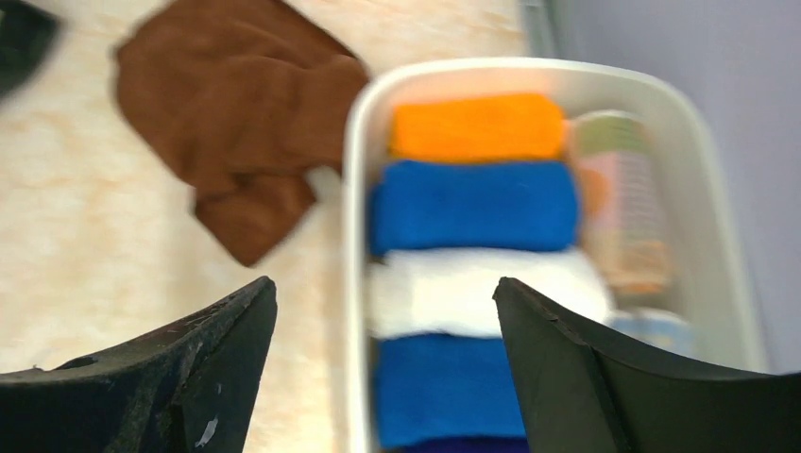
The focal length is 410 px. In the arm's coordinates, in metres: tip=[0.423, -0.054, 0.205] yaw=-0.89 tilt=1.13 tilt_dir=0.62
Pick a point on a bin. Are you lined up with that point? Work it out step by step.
Bin: at (357, 170)
Spot straight below the gripper: (372, 307)
Error right in the picture ≈ -0.012 m
Error up in the picture ≈ 0.088 m
Picture right, in the arm's axes = (cos(yaw), sin(yaw)) = (cos(-0.89), sin(-0.89)) = (0.629, -0.777)
Picture up, in the arm's axes = (-sin(yaw), cos(yaw)) = (0.777, 0.629)
Move = error right × picture right + error up × picture up = -0.012 × (0.629, -0.777) + 0.088 × (0.777, 0.629) = (0.061, 0.065) m
Target = tip + move = (0.423, -0.054) + (0.061, 0.065) = (0.484, 0.011) m
Distance to move = √(0.061² + 0.065²) = 0.089 m
Lined up (within 0.02 m)? 0.089 ≥ 0.02, so no
